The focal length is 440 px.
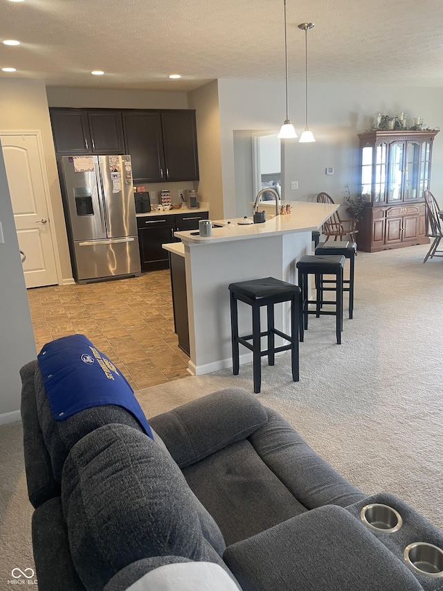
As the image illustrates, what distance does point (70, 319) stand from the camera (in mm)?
4723

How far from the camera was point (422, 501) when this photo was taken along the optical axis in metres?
1.97

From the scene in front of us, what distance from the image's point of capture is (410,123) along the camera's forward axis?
25.3 ft

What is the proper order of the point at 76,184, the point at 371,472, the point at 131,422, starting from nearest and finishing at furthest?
the point at 131,422 < the point at 371,472 < the point at 76,184

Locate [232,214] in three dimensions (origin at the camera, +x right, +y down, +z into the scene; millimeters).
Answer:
(170, -1208, 6637)

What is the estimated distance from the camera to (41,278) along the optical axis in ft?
20.4

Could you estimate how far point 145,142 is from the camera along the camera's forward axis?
6785mm

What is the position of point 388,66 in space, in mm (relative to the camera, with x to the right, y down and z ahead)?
(2234, -3053, 5945)

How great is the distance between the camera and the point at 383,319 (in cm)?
427

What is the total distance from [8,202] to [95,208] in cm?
355

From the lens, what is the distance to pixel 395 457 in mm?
2275

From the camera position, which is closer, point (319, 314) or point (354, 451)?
point (354, 451)

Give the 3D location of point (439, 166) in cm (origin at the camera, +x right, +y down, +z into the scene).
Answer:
(405, -239, 827)

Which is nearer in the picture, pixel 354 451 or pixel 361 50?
pixel 354 451

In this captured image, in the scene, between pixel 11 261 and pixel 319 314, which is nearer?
pixel 11 261

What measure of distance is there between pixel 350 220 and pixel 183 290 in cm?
449

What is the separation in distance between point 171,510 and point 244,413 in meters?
1.00

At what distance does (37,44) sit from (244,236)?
283cm

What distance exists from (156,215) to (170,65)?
2178 mm

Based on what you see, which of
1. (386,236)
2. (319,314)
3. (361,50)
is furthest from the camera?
(386,236)

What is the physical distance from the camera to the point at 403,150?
7234 millimetres

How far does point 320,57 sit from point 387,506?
5215 millimetres

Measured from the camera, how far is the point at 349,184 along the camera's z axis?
24.5 ft
